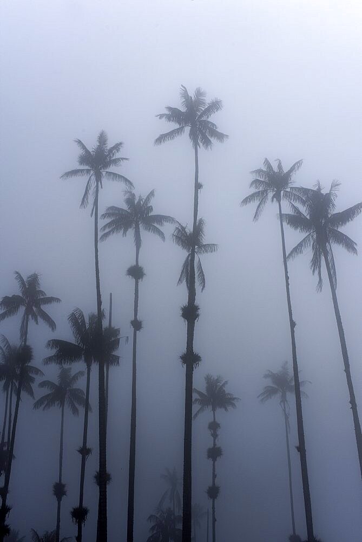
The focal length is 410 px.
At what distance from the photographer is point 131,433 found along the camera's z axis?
28.1 meters

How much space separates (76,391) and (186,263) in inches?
1037

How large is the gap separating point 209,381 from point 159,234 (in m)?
25.1

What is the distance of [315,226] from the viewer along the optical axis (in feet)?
93.9

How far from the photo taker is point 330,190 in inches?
1141

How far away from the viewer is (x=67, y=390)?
1890 inches

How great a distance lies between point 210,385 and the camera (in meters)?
52.2

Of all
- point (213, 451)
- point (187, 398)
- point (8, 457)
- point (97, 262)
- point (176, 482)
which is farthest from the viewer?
point (176, 482)

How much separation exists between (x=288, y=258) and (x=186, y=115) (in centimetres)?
1340

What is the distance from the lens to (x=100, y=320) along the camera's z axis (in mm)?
28281

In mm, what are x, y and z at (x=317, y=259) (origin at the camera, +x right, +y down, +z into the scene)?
(9448, -766, 28391)

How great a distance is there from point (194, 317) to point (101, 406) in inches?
323

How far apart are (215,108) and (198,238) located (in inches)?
428

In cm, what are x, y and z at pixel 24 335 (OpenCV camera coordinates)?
(-1602, 657, 4216)

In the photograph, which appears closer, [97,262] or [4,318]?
[97,262]

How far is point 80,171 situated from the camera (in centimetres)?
3284

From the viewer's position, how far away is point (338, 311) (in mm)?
27359

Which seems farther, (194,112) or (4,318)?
(4,318)

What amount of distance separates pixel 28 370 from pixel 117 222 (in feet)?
66.6

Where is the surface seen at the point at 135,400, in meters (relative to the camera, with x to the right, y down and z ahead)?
(-3.22, 9.17, 29.12)

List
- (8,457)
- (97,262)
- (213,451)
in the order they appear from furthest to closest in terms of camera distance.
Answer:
(213,451) → (8,457) → (97,262)

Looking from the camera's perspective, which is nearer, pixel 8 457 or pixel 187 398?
pixel 187 398

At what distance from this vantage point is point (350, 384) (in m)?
24.6
